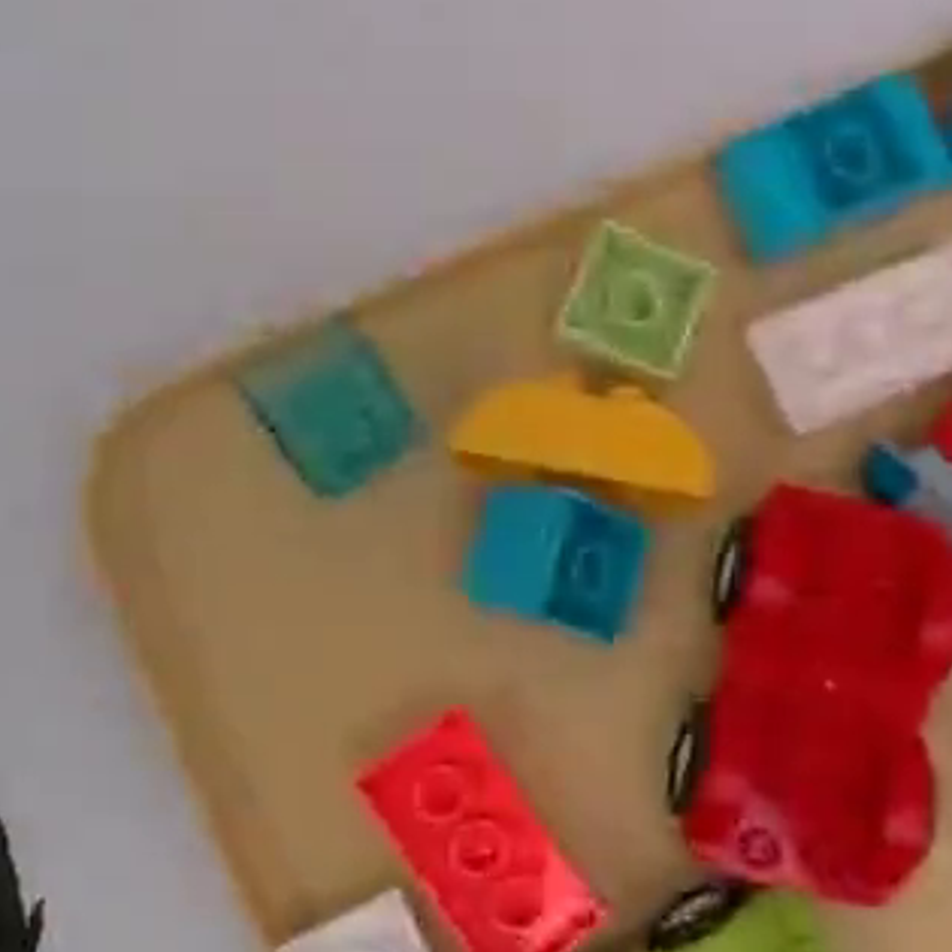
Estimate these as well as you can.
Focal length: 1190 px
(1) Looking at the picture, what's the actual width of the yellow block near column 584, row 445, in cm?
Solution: Just about 2.3 centimeters.
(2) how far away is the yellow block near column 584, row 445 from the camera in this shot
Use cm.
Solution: The camera is 28.6 centimeters from the yellow block near column 584, row 445.
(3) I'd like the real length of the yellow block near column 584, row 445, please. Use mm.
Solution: It comes to about 62 millimeters.
